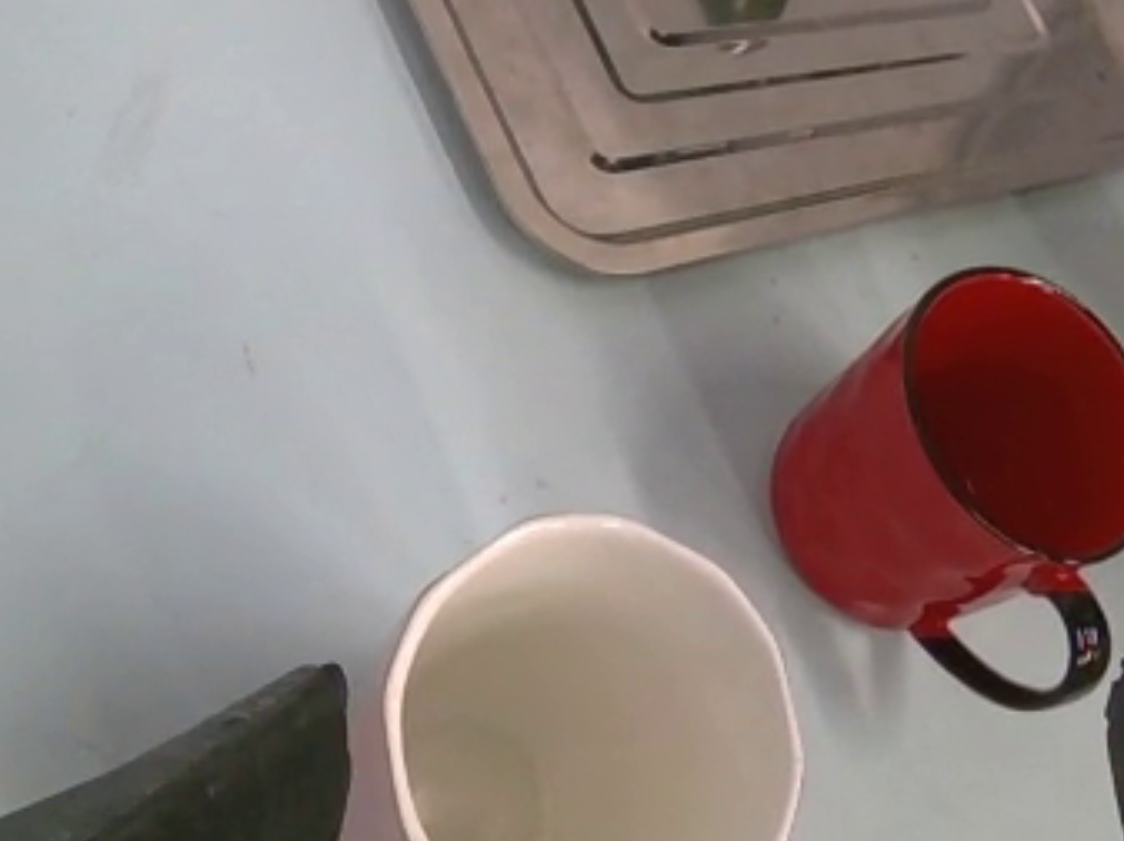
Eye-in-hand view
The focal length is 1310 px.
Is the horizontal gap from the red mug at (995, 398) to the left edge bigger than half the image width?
Yes
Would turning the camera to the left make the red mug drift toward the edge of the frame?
Yes
